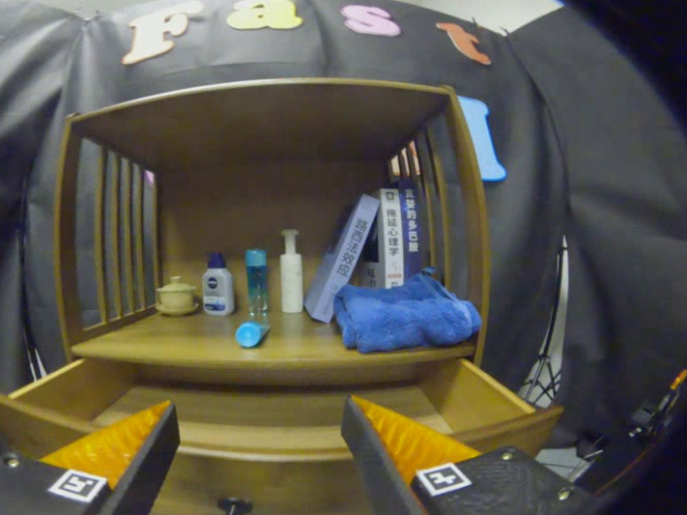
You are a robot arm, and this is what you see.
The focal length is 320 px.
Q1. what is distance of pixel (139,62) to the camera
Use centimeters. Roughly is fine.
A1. approximately 63 cm

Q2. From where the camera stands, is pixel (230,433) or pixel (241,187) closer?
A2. pixel (230,433)

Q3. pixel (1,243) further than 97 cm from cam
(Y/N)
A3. N

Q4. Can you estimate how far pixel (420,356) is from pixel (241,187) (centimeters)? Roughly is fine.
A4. approximately 55 cm

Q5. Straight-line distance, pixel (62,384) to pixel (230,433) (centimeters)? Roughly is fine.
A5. approximately 23 cm

